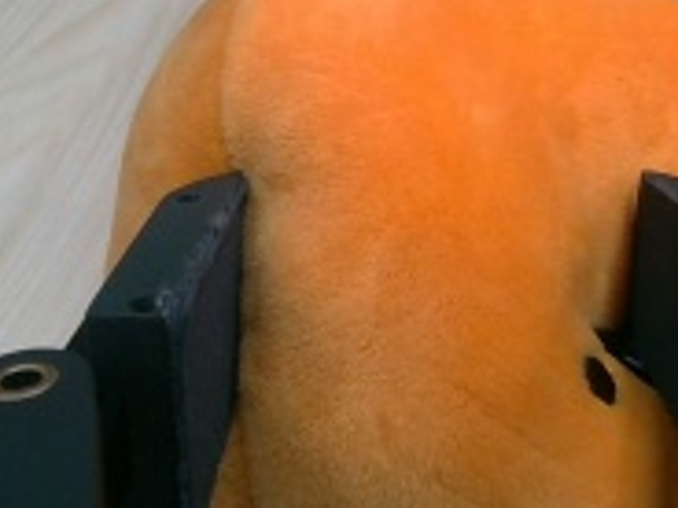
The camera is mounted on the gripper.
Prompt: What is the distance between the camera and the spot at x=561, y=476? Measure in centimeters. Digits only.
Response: 8.2

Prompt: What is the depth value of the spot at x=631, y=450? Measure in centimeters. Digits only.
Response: 8.5

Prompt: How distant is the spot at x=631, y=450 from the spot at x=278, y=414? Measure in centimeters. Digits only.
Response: 3.8

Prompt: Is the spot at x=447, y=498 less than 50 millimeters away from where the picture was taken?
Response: no

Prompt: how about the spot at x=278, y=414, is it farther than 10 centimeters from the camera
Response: no

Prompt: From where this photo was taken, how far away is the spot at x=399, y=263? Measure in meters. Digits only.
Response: 0.084

